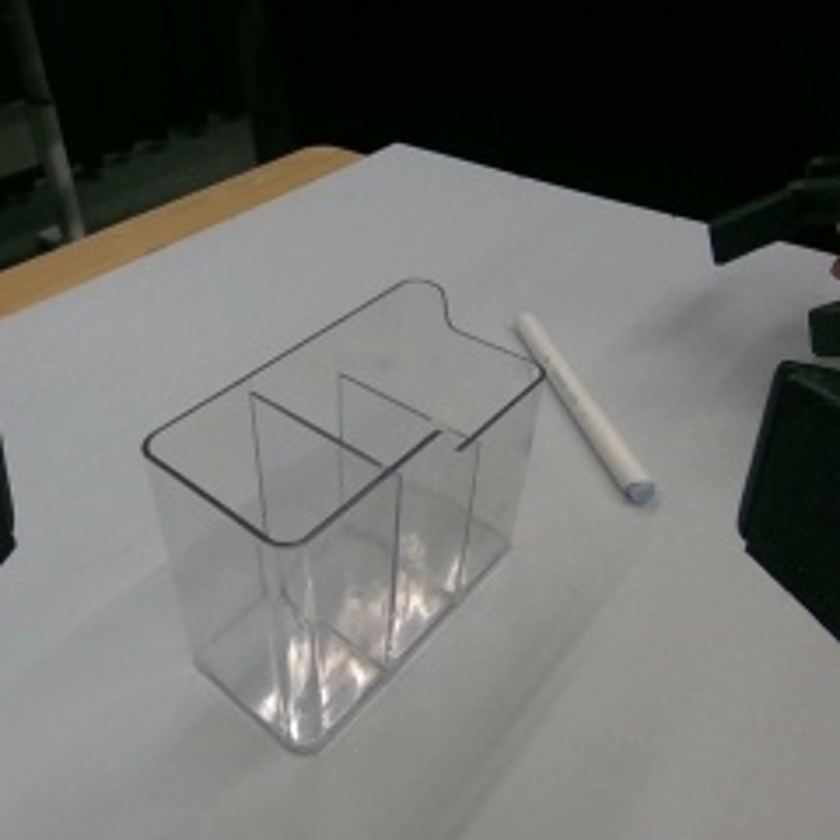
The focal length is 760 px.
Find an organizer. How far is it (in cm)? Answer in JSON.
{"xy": [337, 477], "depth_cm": 23.1}
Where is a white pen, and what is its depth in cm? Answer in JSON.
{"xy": [631, 477], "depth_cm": 32.7}
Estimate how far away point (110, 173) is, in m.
2.492
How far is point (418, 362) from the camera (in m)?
0.296
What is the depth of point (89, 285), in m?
0.505
